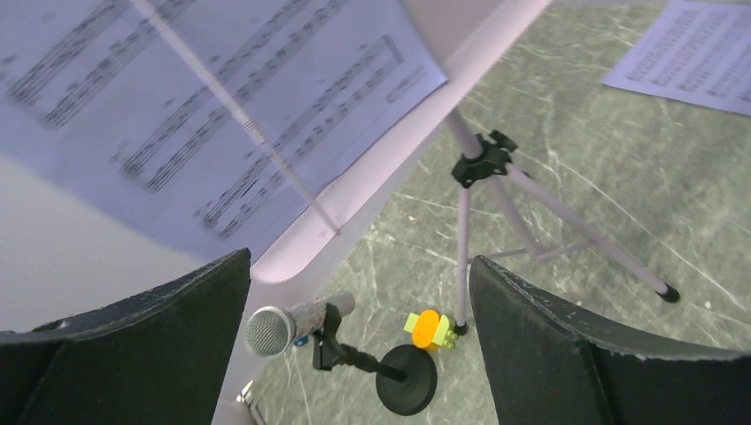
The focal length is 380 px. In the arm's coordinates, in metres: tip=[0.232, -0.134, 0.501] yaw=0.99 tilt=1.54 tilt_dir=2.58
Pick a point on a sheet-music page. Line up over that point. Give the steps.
Sheet-music page: at (118, 124)
Going straight down, the gripper lands: below the image
Error right in the image ≈ -0.102 m
Error up in the image ≈ 0.075 m
Image right, in the arm's axes = (cos(yaw), sin(yaw)) = (cos(0.99), sin(0.99)) = (0.549, 0.836)
Image up, in the arm's axes = (-sin(yaw), cos(yaw)) = (-0.836, 0.549)
Move = error right * image right + error up * image up = -0.102 * (0.549, 0.836) + 0.075 * (-0.836, 0.549) = (-0.119, -0.044) m
Goal = tip + move = (0.232, -0.134) + (-0.119, -0.044) = (0.113, -0.178) m
Distance to move = sqrt((-0.119)^2 + (-0.044)^2) = 0.127 m
Lined up before the move (within 0.02 m)? 0.127 >= 0.02, so no
